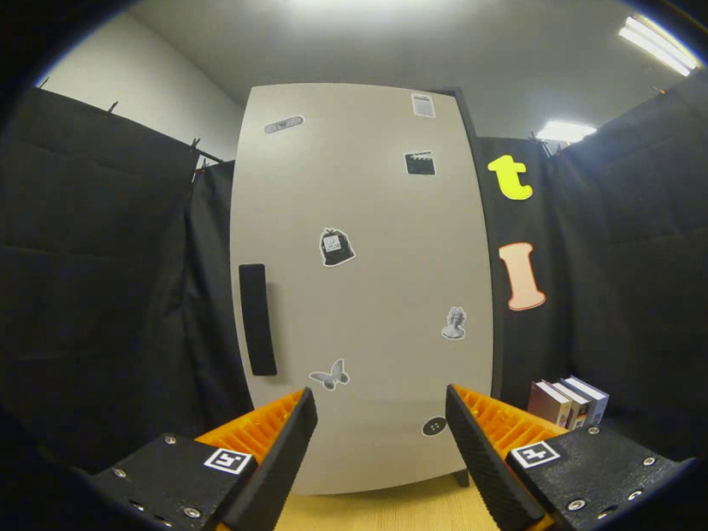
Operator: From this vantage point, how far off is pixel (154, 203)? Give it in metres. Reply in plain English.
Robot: I'd estimate 0.940 metres.
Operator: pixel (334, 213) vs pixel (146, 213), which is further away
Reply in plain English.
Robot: It's pixel (146, 213).
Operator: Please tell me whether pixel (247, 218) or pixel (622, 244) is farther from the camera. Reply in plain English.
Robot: Farther: pixel (622, 244)
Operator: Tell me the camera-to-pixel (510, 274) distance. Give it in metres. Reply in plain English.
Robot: About 0.977 metres.
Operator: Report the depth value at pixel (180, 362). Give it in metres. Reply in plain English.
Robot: Maybe 0.894 metres.
